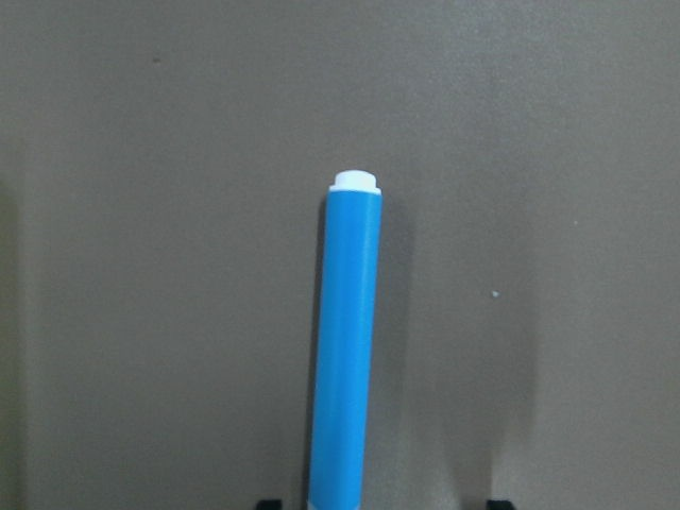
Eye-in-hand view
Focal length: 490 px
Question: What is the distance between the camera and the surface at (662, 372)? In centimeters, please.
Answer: Somewhere near 15.4cm.

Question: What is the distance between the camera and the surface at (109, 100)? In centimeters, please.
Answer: About 14.7cm.

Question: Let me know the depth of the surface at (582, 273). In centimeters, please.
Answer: Roughly 15.2cm from the viewpoint.

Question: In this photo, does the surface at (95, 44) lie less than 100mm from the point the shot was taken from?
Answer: no

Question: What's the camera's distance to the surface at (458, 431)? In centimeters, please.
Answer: About 15.3cm.

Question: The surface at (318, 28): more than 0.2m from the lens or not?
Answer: no

